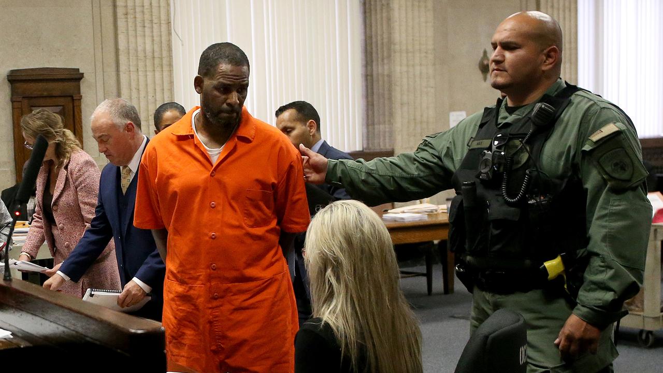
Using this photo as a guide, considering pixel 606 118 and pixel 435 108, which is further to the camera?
pixel 435 108

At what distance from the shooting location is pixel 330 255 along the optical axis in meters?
1.86

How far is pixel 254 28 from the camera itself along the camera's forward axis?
9102mm

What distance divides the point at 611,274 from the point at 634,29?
1112 cm

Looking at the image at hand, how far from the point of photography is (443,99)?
34.2 feet

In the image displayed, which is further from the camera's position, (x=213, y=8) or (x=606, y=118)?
(x=213, y=8)

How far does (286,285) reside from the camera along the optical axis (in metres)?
2.61

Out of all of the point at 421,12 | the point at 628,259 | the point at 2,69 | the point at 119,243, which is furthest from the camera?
the point at 421,12

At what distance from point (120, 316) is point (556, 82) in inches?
62.0

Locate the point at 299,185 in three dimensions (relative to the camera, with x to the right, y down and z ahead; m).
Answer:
(-0.11, 0.00, 2.61)

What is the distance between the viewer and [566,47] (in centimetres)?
1100

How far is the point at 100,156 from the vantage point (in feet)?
26.7

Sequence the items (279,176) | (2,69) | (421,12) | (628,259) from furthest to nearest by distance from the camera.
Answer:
(421,12)
(2,69)
(279,176)
(628,259)

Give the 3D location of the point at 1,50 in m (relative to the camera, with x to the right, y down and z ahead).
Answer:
(-3.40, -1.40, 7.77)

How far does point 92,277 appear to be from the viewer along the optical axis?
3773mm

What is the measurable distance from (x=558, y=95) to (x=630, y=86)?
10.7 metres

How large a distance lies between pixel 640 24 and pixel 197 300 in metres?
11.5

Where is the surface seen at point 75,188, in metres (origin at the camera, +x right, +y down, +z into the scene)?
(-1.31, 0.01, 3.86)

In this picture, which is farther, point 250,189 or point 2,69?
point 2,69

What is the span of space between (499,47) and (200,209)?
1097 millimetres

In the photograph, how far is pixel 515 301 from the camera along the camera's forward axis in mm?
2346

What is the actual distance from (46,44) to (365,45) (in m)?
4.01

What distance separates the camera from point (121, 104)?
3314 millimetres
